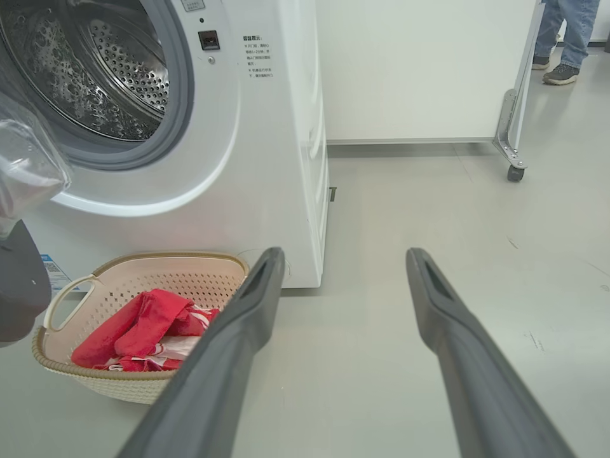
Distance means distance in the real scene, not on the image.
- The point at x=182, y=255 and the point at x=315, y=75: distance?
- 46.1 cm
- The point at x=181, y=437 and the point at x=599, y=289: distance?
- 79.3 cm
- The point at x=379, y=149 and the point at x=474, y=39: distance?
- 45.0 cm
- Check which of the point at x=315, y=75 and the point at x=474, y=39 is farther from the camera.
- the point at x=474, y=39
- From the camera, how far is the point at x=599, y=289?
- 55.4 cm
